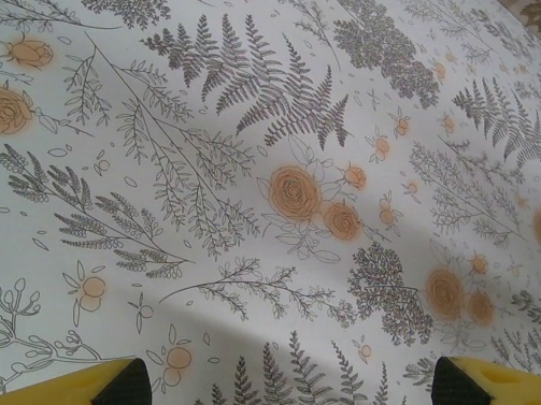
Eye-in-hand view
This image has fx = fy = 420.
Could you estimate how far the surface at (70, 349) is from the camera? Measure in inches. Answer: 7.9 inches.
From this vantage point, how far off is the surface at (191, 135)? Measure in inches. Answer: 10.5 inches.
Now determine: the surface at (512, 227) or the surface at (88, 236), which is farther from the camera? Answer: The surface at (512, 227).
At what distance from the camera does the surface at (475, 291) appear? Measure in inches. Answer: 13.3 inches.
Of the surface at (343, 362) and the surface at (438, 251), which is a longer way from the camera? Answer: The surface at (438, 251).
